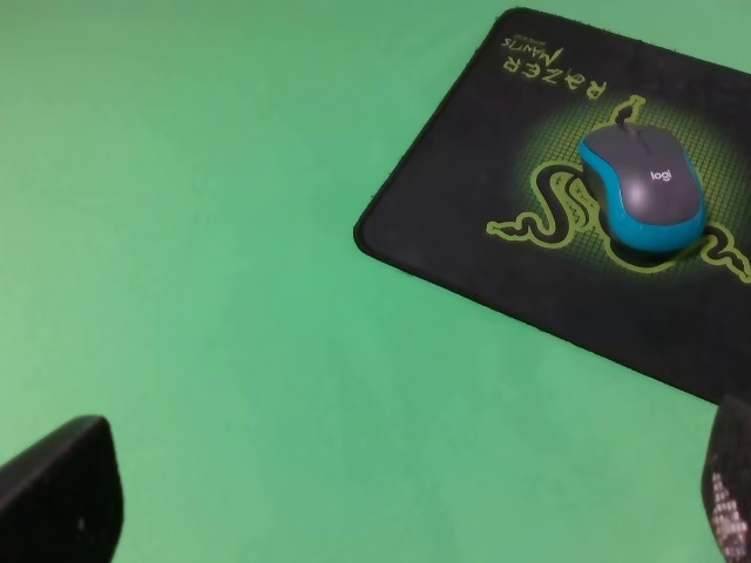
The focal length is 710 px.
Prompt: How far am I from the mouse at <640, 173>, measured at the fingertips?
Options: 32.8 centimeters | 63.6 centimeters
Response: 32.8 centimeters

